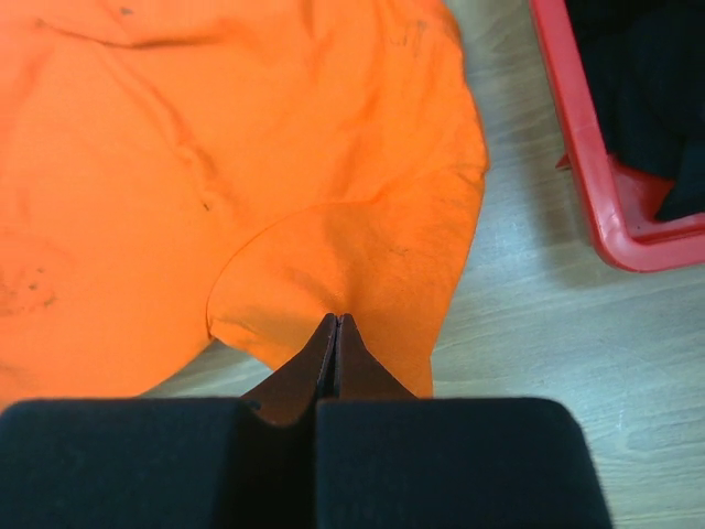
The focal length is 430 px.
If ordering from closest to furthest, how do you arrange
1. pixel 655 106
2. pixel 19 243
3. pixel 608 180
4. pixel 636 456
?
pixel 608 180
pixel 655 106
pixel 636 456
pixel 19 243

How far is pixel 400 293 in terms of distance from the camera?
21.2 cm

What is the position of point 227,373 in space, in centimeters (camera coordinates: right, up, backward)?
(-10.0, -8.2, -33.5)

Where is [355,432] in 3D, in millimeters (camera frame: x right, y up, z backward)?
(0, -12, -32)

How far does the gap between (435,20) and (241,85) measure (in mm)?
158

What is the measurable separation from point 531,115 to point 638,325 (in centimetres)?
15.4

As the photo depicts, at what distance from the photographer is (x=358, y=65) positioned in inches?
11.90

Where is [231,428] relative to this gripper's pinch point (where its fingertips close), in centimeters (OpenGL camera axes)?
(-0.5, 0.6, 11.2)

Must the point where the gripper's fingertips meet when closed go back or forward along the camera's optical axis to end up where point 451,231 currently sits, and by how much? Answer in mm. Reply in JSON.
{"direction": "forward", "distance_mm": 87}

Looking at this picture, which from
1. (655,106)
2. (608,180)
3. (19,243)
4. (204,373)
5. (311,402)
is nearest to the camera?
(311,402)

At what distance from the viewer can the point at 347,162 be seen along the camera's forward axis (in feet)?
0.94

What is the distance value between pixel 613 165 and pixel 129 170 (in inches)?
14.23

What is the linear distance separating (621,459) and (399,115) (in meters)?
0.26

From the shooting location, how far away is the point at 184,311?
1.044 ft

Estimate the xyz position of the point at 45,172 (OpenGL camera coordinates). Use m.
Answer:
(-0.277, 0.084, -0.382)

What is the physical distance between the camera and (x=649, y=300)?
271 mm

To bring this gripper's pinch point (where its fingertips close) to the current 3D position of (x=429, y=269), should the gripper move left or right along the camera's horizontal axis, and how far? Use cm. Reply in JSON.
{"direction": "right", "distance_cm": 4.4}

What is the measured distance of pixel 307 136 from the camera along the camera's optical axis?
0.31 metres

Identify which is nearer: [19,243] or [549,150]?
[549,150]

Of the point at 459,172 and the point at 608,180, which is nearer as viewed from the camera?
the point at 608,180

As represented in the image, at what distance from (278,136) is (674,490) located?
0.35m

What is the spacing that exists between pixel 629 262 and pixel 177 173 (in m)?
0.31

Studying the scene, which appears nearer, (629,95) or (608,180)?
(608,180)

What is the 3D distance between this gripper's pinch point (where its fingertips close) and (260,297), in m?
0.11

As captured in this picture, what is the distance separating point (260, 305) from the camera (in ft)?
0.82

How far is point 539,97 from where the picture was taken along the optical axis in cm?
29.1

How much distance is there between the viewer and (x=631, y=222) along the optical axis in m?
0.27
